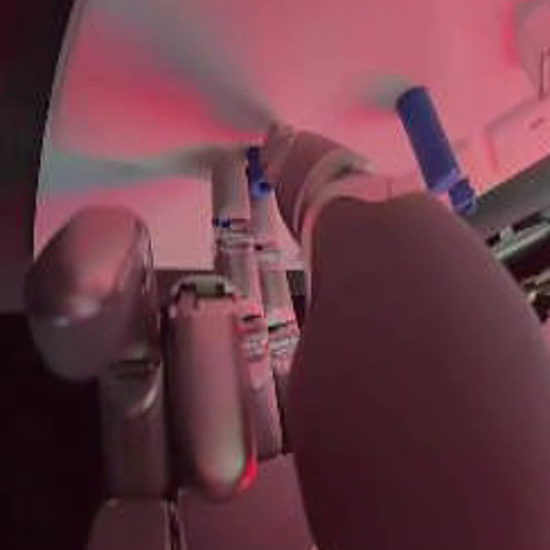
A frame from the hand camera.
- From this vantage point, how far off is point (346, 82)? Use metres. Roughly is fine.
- 0.11 metres
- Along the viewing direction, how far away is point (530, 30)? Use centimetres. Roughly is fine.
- 9 centimetres
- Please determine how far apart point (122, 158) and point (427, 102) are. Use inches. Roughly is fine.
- 5 inches
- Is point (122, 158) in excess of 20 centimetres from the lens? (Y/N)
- N
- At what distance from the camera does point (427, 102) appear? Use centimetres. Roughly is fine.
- 11 centimetres
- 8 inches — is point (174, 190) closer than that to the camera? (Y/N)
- Y
